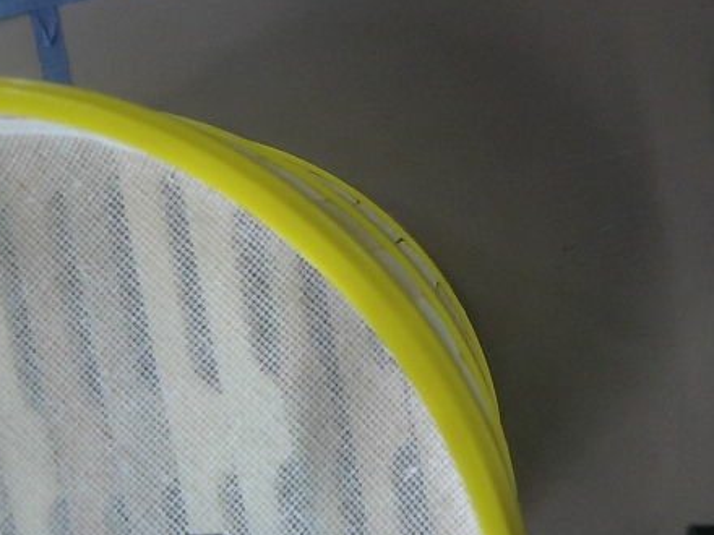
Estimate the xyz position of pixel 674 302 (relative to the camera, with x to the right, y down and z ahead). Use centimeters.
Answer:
(10.4, 1.1, 24.0)

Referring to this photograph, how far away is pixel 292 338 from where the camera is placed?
0.17 metres

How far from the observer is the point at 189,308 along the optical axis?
17.1 cm

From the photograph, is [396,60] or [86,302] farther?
[396,60]

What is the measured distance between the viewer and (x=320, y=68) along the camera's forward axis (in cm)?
24.8

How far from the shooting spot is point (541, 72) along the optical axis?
0.24 meters

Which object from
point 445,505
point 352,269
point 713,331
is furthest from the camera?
point 713,331

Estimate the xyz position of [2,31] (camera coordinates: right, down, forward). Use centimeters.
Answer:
(-12.1, -8.1, 26.3)

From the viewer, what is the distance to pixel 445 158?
9.66 inches

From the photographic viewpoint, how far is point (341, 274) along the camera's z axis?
0.13 m

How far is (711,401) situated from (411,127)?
13.4cm

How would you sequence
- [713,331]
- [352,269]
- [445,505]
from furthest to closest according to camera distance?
[713,331] > [445,505] > [352,269]

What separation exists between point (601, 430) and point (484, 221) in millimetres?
81

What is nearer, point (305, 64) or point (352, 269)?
point (352, 269)

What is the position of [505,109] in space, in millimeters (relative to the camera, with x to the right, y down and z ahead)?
(48, -51, 241)

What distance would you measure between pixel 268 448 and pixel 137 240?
0.181 feet

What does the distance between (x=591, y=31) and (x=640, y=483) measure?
0.493ft

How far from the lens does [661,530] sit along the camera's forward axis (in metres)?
0.25

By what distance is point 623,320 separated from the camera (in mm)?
243

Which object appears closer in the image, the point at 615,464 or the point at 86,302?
the point at 86,302

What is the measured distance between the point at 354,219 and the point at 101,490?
87mm

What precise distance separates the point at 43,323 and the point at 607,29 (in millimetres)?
184

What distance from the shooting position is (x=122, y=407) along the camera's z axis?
0.579 ft
